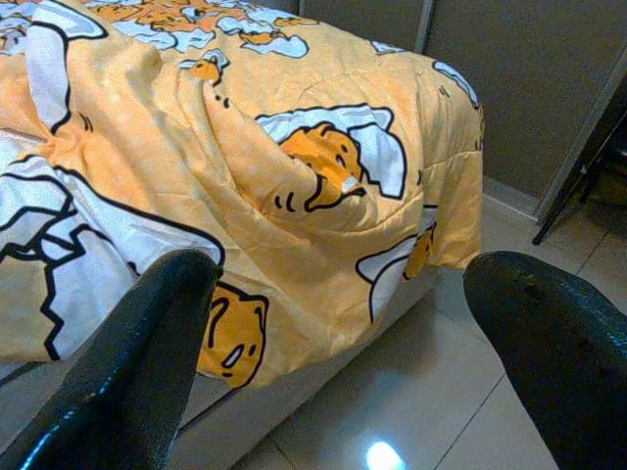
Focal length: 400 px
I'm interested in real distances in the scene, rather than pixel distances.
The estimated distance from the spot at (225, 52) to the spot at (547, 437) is 71 centimeters.
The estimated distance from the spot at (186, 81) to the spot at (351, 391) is 70 centimeters.
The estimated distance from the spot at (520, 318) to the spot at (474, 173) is 71 centimeters.
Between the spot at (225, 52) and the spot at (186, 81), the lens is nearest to the spot at (186, 81).
